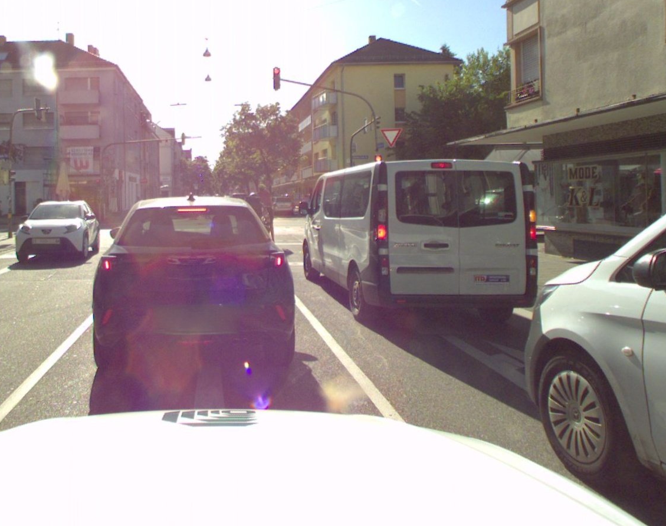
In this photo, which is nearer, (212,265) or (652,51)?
(212,265)

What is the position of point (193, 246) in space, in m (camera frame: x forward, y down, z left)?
(4.73, -0.13, 1.21)

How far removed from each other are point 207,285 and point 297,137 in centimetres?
5424

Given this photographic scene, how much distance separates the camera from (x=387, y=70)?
47659mm

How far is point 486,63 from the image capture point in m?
51.1

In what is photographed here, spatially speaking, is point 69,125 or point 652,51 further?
point 69,125

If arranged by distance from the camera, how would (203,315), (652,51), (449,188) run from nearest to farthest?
(203,315) < (449,188) < (652,51)

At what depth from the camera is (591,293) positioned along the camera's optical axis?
11.5ft

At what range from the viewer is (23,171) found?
42116 mm

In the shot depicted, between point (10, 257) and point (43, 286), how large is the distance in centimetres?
605

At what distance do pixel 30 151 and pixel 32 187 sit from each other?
3.00 m

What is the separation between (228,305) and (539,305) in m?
2.30

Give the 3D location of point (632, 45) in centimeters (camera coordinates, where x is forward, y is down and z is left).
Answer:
(1224, -422, -555)

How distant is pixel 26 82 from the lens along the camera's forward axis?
41.6m

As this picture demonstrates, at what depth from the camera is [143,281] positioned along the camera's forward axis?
14.9ft

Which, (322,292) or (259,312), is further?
(322,292)

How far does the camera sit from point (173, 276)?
4.62 metres

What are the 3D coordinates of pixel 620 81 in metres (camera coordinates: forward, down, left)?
(12.66, -3.64, -5.48)

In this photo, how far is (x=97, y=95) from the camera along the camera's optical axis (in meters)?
41.6

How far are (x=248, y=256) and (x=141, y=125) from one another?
2357 inches

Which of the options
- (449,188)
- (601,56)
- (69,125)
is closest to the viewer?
(449,188)

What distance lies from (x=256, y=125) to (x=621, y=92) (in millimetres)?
45664

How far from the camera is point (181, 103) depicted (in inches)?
1745
